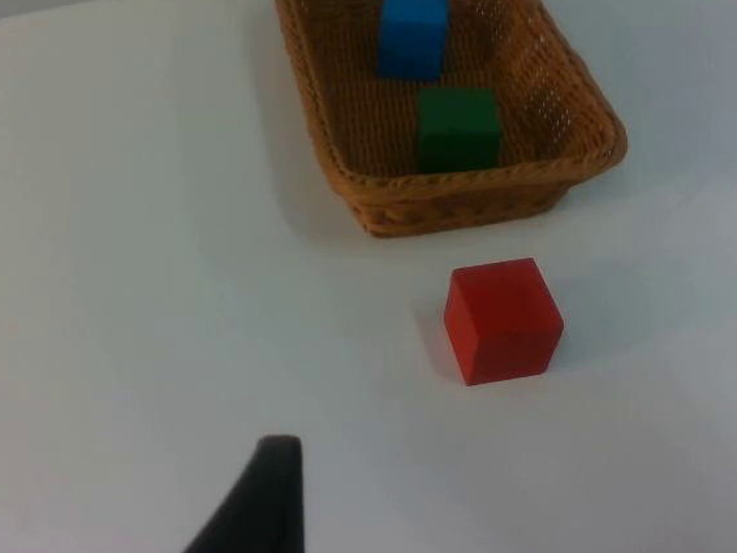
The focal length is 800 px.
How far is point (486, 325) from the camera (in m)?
0.43
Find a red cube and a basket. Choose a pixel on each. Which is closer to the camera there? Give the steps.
Red cube: pixel (503, 320), depth ≈ 43.2 cm
Basket: pixel (477, 191), depth ≈ 48.3 cm
Comparison: 43.2 < 48.3
Closer to the camera: red cube
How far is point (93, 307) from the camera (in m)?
0.49
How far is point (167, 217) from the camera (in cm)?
54.3
